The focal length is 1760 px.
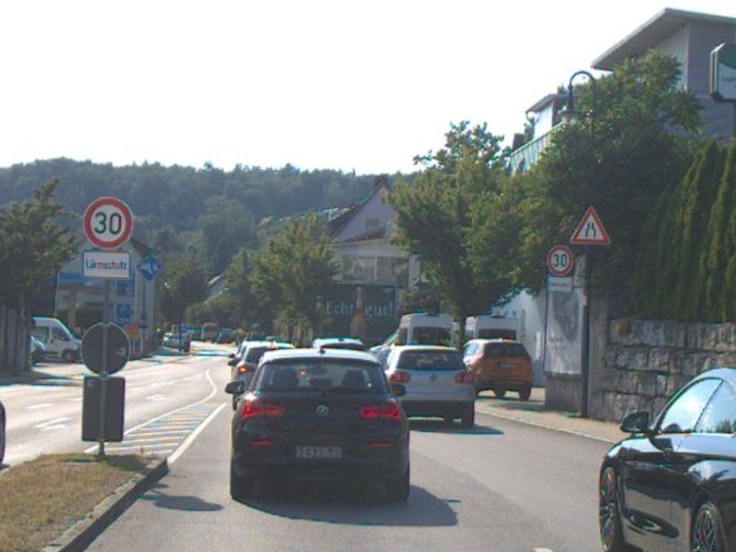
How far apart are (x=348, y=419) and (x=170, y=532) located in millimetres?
2808

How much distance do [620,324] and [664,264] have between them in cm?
199

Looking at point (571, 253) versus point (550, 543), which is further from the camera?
point (571, 253)

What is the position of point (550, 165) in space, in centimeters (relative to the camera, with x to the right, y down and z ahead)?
(388, -224, 3782)

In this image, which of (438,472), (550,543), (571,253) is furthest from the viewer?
(571,253)

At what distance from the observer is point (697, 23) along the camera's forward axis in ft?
186

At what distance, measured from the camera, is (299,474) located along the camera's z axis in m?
16.3

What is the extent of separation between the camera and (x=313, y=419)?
16.3 meters

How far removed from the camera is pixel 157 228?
21177 millimetres

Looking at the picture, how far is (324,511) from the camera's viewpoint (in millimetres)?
16369

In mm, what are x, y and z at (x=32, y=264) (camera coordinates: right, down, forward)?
(-13671, -422, 71516)

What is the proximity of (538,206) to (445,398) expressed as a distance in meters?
7.99

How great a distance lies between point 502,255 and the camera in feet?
137

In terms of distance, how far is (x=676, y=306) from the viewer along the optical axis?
33545 mm

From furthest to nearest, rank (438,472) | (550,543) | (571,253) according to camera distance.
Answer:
(571,253), (438,472), (550,543)

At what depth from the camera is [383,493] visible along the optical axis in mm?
16210

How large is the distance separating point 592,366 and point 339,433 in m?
22.4

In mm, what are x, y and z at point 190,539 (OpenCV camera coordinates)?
(-1401, 1982, 13796)

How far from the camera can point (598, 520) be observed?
15.5m

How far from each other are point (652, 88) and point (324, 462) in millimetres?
23360

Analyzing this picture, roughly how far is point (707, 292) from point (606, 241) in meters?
5.36
